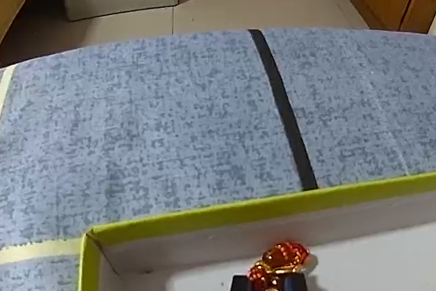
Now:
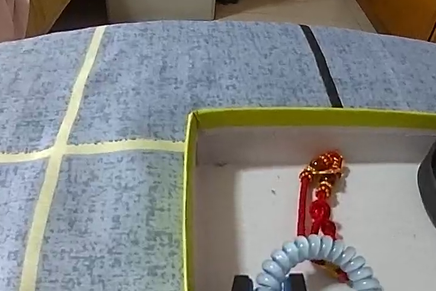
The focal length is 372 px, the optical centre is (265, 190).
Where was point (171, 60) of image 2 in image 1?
[85, 110]
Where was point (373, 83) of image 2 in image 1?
[347, 108]
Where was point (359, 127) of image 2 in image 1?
[326, 209]
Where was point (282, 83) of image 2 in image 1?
[226, 126]
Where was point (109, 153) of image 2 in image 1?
[15, 263]
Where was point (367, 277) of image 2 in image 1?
out of view
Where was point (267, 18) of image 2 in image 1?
out of view
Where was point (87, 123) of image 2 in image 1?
out of view
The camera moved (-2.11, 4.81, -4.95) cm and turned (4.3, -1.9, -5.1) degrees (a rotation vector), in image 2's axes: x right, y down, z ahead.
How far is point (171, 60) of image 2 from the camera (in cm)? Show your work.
Same point in image 1: (85, 110)
Lens distortion: too large to triangulate
Estimated depth ≈ 22.3 cm
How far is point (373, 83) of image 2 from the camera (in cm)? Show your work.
Same point in image 1: (347, 108)
Lens distortion: too large to triangulate
Estimated depth ≈ 23.5 cm
